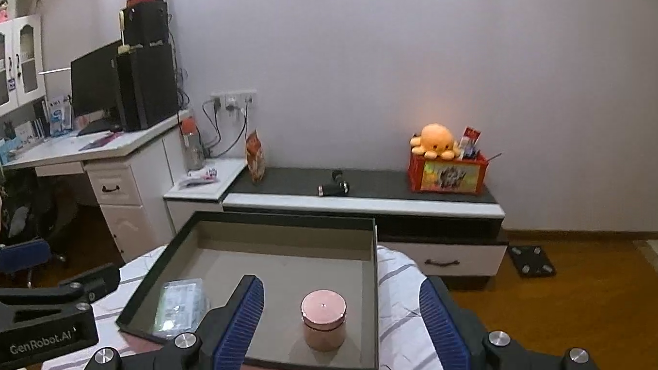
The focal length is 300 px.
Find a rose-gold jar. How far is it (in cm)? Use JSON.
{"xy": [322, 306], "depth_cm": 28.2}
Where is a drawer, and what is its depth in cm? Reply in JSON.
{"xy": [115, 185], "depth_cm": 97.3}
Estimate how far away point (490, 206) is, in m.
1.143
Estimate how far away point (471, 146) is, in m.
1.271
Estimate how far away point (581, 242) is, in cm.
152.3
